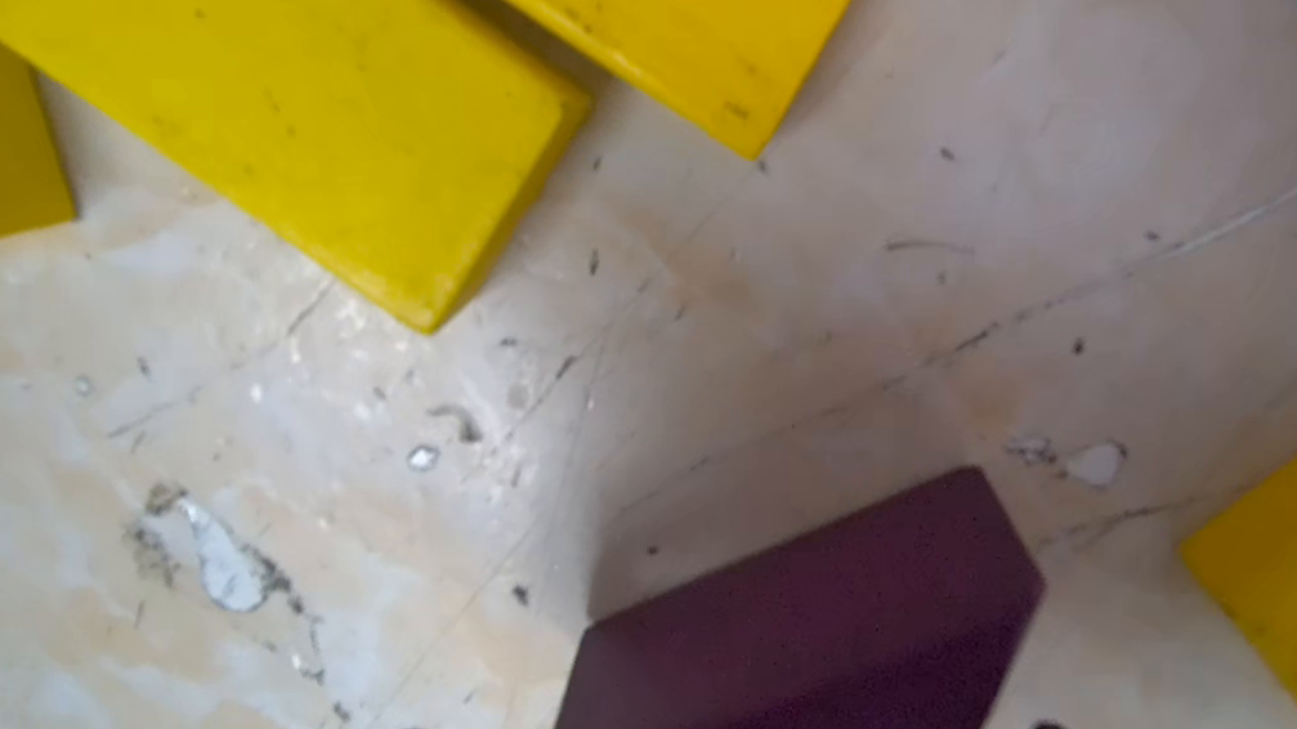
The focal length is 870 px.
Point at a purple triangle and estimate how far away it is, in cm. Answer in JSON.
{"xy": [781, 698], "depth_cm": 9.1}
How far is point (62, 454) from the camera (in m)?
0.117
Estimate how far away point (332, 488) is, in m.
0.117
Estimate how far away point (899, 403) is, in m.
0.113
